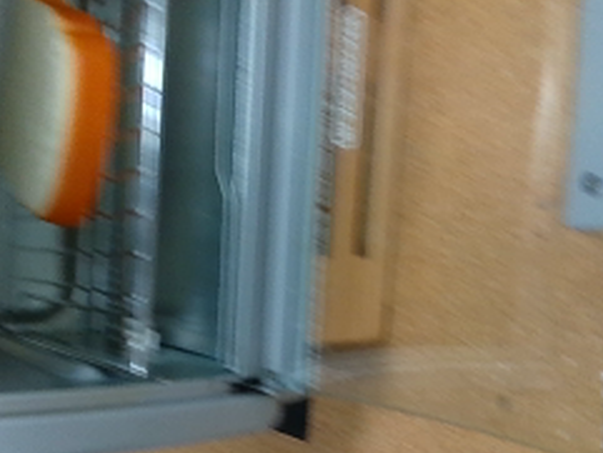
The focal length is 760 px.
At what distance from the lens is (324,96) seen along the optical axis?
1.158 feet

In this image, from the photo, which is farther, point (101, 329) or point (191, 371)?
point (101, 329)

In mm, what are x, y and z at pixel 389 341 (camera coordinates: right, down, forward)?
(46, 60, 396)

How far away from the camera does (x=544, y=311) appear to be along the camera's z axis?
1.041 ft

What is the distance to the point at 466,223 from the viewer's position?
357 millimetres

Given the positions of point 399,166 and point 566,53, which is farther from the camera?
point 399,166

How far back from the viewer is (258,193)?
0.36 m

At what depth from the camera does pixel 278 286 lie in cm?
35.5

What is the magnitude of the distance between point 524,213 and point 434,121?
2.94 inches

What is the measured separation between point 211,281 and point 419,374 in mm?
117

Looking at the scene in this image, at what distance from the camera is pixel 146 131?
0.34 metres

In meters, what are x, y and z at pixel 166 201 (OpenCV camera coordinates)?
(-0.075, -0.014, 0.433)

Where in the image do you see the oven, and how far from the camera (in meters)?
[216,229], 0.397 meters

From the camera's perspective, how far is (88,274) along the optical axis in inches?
20.19

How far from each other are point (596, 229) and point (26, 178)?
11.02 inches

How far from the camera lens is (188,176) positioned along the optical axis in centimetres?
41.7

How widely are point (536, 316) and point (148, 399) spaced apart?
16.9 cm

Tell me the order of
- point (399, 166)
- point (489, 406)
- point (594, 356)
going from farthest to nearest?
point (399, 166)
point (489, 406)
point (594, 356)

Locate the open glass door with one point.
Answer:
(479, 329)
